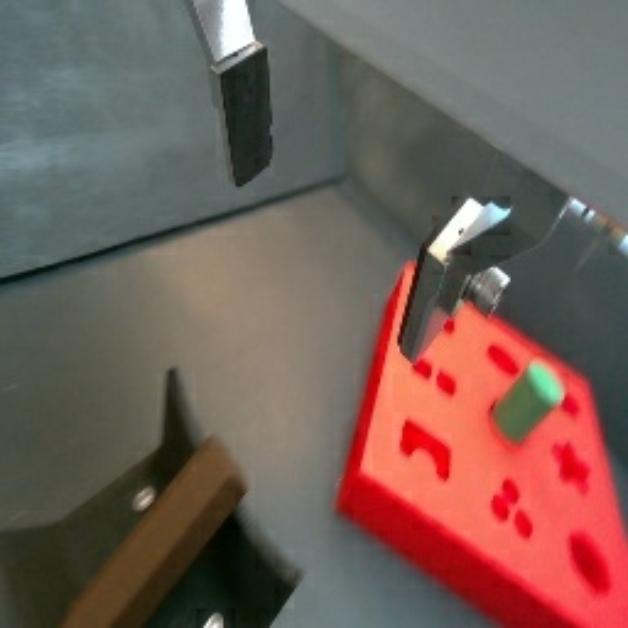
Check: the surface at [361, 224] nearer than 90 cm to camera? yes
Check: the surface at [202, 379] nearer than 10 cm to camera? no
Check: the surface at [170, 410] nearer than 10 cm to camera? no
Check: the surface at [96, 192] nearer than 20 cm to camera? no
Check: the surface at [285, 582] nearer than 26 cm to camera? yes
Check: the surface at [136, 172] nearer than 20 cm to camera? no
